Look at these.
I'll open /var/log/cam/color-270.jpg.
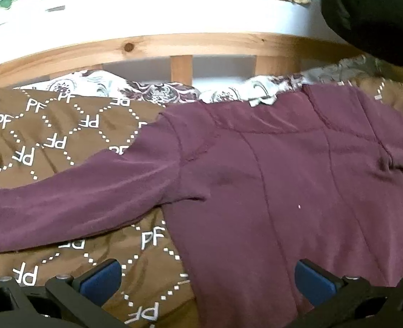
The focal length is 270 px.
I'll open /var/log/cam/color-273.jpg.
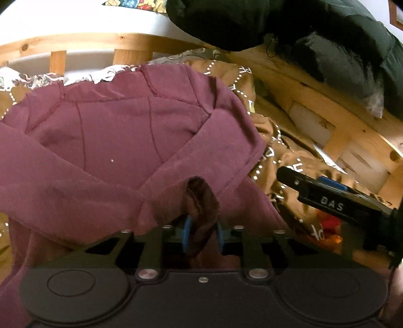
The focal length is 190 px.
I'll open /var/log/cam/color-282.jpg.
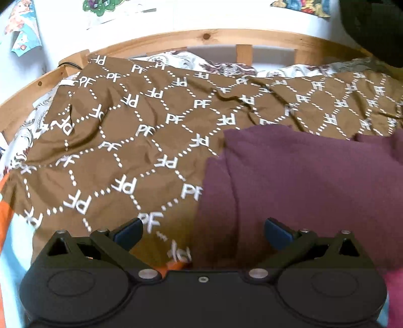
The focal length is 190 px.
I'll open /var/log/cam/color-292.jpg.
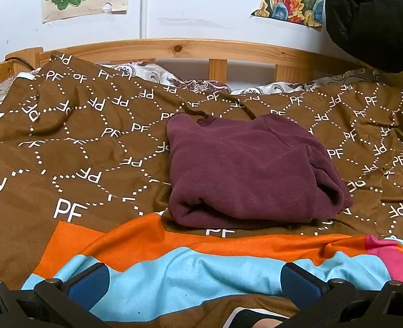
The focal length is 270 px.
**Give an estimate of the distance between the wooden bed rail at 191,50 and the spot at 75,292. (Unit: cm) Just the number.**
66.9

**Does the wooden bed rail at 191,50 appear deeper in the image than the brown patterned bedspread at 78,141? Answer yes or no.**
yes

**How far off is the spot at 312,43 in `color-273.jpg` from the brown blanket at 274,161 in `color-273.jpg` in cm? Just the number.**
30.0

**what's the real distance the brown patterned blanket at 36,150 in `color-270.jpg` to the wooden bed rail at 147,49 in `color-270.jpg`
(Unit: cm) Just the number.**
30.7

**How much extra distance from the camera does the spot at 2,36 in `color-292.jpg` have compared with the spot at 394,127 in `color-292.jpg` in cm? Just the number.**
11.8

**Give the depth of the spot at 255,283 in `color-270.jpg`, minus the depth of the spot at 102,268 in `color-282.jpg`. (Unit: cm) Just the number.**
18.6

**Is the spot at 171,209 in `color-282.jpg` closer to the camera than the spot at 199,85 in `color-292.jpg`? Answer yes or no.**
yes

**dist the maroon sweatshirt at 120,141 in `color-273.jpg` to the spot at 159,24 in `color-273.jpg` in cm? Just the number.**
47.8

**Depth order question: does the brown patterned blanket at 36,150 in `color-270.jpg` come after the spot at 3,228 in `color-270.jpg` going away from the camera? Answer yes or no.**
yes

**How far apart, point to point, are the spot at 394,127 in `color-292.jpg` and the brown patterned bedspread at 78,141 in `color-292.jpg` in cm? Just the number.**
62.1

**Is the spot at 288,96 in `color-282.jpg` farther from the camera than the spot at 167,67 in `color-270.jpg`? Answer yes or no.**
no

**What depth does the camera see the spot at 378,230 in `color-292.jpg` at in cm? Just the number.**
29.4

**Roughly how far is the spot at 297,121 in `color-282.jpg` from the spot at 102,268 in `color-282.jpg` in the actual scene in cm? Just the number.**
37.3

